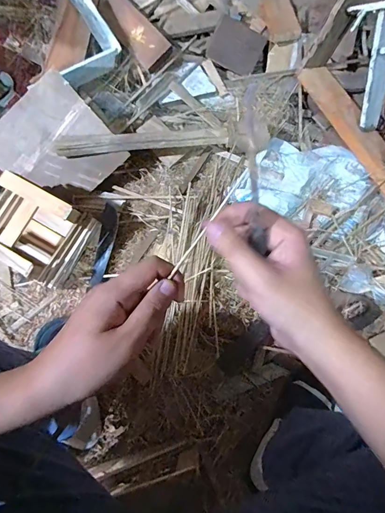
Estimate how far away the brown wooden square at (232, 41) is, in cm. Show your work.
Endpoints: (212, 33), (261, 59)
Actual span ≈ 17.4 cm
Span in the image = √((261 - 212)² + (59 - 33)²) = 55 px
Focal length ≈ 340 px
Distance = focal length × actual span / span in the image = 340 × 17.4 / 55 = 107.6 cm
